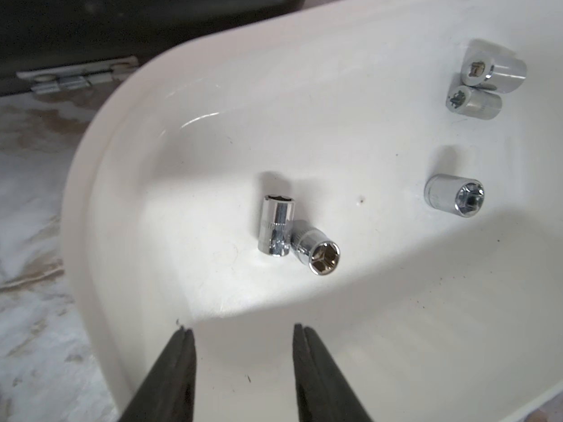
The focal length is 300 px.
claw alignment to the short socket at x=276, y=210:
Right by 1.4 cm / up by 0.9 cm.
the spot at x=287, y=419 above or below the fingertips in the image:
Below.
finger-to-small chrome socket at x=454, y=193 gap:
13.1 cm.
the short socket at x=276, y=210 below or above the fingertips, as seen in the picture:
Above.
